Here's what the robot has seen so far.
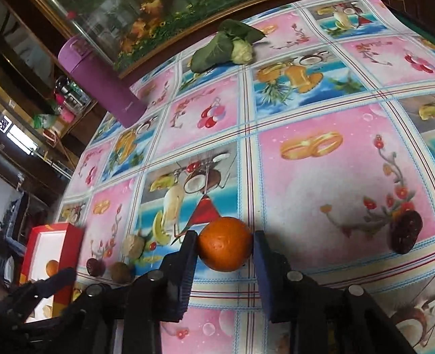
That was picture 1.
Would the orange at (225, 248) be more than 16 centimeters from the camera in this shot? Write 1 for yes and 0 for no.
0
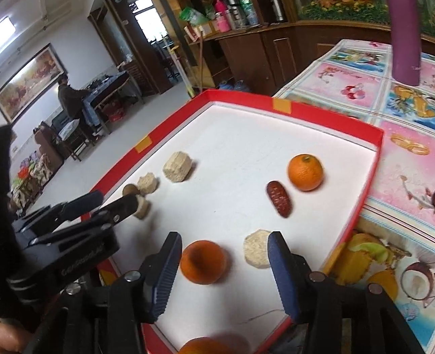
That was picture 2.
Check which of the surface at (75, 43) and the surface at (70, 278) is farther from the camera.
the surface at (75, 43)
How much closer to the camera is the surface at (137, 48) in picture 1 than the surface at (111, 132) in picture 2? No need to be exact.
204 centimeters
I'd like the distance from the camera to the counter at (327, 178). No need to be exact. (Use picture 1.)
14 centimeters
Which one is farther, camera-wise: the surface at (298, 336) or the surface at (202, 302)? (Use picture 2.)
the surface at (202, 302)
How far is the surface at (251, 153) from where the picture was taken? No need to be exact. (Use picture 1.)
19 centimeters
